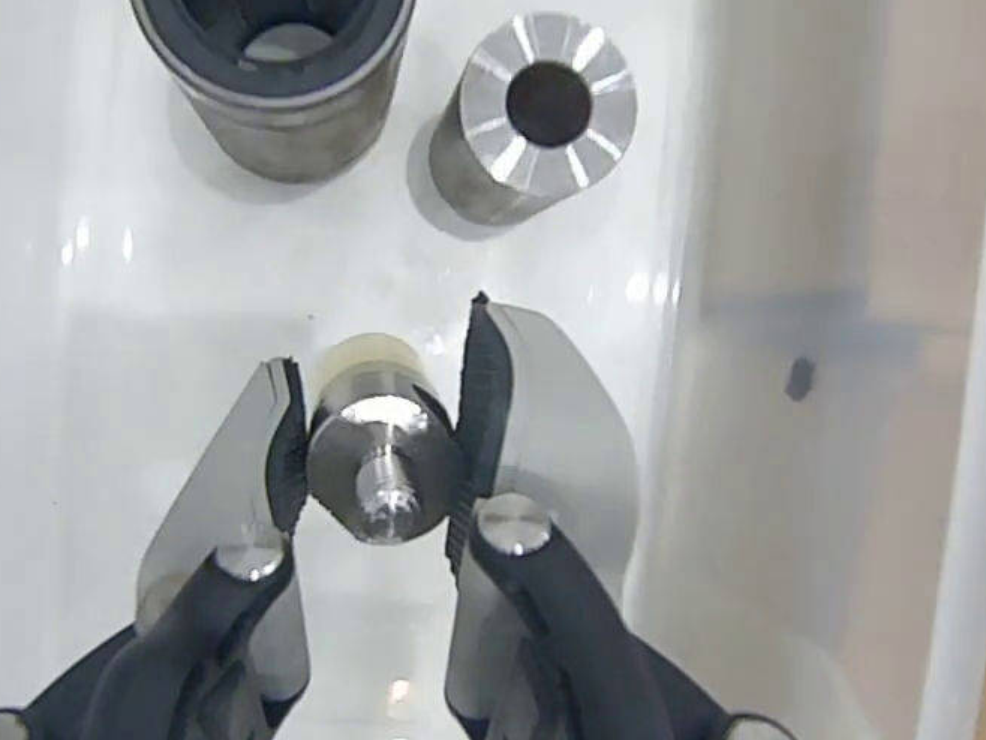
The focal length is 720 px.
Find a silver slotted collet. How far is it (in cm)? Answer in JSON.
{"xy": [531, 120], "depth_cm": 15.3}
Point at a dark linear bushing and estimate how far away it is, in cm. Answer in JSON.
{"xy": [271, 38], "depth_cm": 18.9}
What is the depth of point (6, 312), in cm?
19.0
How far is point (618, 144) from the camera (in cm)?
15.1
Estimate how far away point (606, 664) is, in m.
0.074
